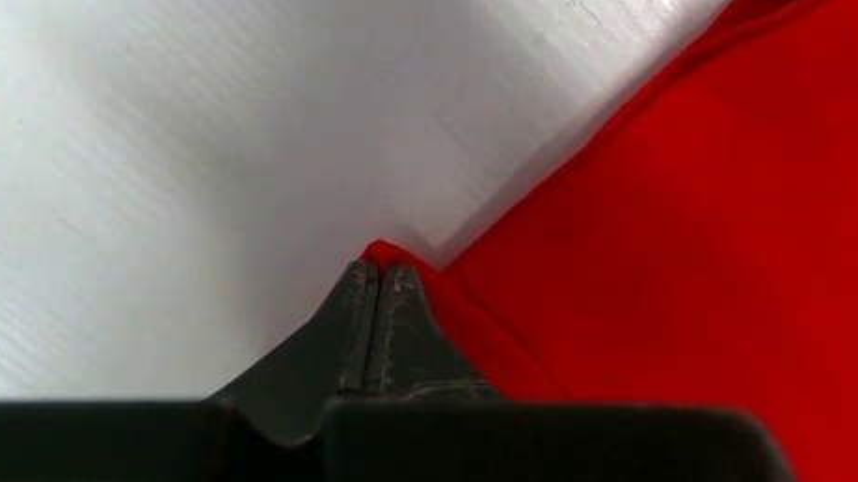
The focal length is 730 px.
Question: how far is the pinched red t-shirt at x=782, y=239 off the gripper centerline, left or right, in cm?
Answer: 8.7 centimeters right

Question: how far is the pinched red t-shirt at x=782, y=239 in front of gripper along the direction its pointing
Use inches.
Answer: ~0.5 inches

